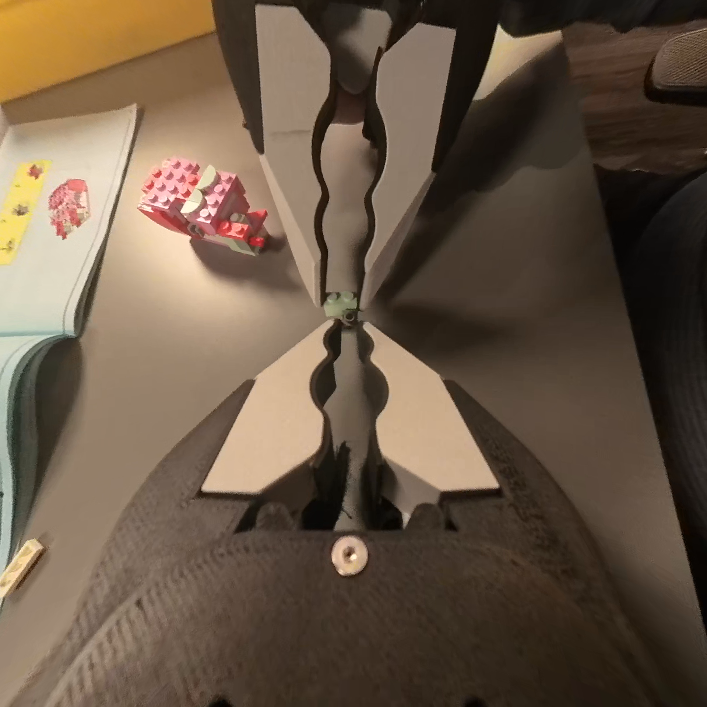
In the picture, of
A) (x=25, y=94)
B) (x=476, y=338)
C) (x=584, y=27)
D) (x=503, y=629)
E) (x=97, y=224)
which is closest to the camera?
(x=503, y=629)

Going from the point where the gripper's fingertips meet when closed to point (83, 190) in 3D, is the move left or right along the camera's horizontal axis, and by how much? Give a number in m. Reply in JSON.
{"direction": "left", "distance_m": 0.200}

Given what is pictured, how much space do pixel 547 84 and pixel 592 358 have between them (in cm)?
18.6

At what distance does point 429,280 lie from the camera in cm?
16.7

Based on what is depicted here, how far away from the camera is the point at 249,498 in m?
0.063

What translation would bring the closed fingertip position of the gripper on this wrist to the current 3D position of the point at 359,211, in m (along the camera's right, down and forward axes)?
(0.004, -0.074, 0.033)

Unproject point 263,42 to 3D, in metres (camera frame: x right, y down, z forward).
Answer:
(-0.030, -0.103, 0.098)

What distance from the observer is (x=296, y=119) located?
0.349 feet

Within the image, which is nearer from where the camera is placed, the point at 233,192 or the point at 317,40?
the point at 317,40

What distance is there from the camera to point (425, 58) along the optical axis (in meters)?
0.101

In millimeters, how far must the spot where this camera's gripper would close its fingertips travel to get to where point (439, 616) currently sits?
122

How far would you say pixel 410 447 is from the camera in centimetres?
7.4

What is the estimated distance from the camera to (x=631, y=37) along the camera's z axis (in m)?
1.044

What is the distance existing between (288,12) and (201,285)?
0.439 ft

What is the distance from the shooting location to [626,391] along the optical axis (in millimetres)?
138

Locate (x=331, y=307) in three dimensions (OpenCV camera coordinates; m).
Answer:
(-0.011, -0.022, 0.144)

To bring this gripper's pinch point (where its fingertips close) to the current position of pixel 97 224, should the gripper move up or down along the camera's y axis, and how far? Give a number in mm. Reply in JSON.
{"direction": "up", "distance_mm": 75}

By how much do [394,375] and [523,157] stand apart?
17.7 centimetres

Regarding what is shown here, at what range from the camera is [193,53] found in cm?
25.1

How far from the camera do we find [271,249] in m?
0.186

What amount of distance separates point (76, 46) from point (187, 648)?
40.6cm

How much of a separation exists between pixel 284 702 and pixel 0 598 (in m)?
0.208

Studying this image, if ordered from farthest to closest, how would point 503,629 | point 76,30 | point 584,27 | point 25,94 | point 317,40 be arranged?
point 584,27
point 25,94
point 76,30
point 317,40
point 503,629

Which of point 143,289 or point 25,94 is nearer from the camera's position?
point 143,289

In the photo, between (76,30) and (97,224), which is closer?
(97,224)

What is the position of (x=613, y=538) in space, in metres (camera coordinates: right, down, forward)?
(0.108, 0.077, 0.123)

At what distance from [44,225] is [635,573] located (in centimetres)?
39.4
